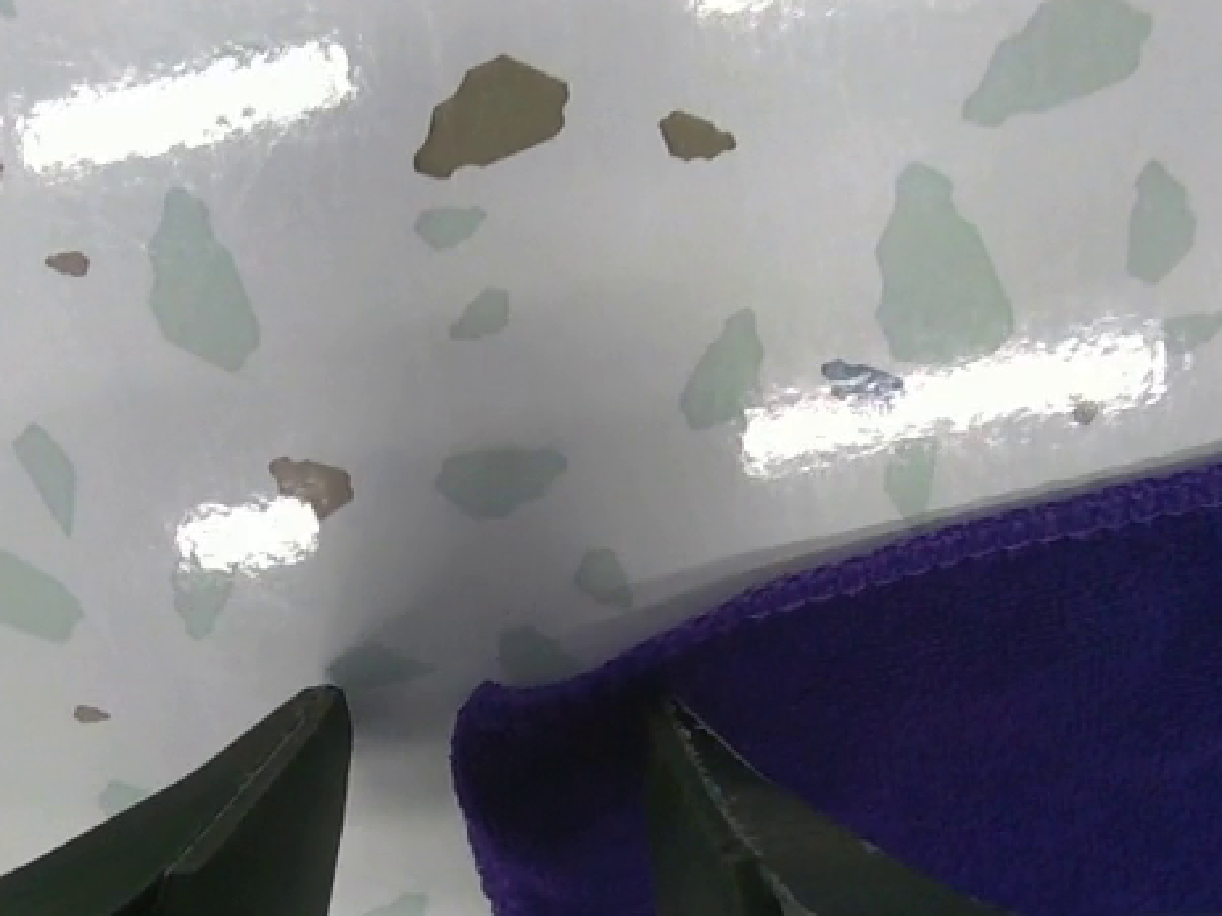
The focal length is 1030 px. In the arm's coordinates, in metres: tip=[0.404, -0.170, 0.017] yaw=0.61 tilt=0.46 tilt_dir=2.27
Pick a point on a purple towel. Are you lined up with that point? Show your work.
Purple towel: pixel (1091, 703)
Where the gripper would land: (491, 703)
Offset right in the picture ≈ 0.085 m
Offset up in the picture ≈ 0.003 m
Picture right, in the arm's axes = (cos(yaw), sin(yaw)) = (cos(0.61), sin(0.61)) = (0.820, 0.573)
Picture up, in the arm's axes = (-sin(yaw), cos(yaw)) = (-0.573, 0.820)
Move = offset right × picture right + offset up × picture up = 0.085 × (0.820, 0.573) + 0.003 × (-0.573, 0.820) = (0.068, 0.051) m
Target = tip + move = (0.404, -0.170) + (0.068, 0.051) = (0.472, -0.119) m
Length of the move = √(0.068² + 0.051²) = 0.085 m
Lined up (within 0.02 m)? 0.085 ≥ 0.02, so no
